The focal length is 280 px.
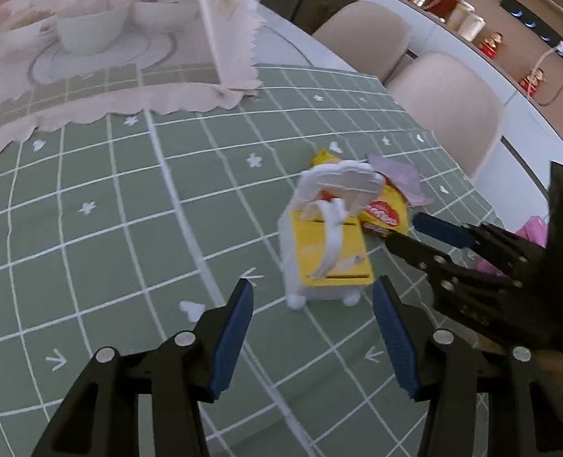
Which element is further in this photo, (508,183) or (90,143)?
(508,183)

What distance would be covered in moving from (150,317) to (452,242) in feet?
0.79

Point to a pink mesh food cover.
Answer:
[86,17]

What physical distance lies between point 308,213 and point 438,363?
14.0 centimetres

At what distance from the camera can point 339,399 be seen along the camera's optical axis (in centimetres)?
16.0

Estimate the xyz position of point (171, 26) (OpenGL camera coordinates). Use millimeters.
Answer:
(-187, 318, -338)

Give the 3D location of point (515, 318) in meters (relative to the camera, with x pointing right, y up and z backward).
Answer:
(0.132, -0.054, -0.113)

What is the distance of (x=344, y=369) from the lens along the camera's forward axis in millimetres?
173

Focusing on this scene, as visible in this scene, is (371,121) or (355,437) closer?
(355,437)

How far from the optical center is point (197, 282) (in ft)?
0.58

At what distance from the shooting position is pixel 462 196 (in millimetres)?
353

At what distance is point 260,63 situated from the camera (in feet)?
1.20

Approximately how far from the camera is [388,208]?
254mm

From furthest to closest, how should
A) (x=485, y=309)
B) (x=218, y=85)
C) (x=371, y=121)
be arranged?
(x=371, y=121) > (x=218, y=85) > (x=485, y=309)

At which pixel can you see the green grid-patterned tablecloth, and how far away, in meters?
[86,246], 0.160 meters

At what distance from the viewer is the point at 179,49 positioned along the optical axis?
1.085 ft

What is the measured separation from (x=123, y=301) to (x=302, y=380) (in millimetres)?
123

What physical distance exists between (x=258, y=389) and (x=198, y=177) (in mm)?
165

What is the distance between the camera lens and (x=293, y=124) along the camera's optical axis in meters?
0.30
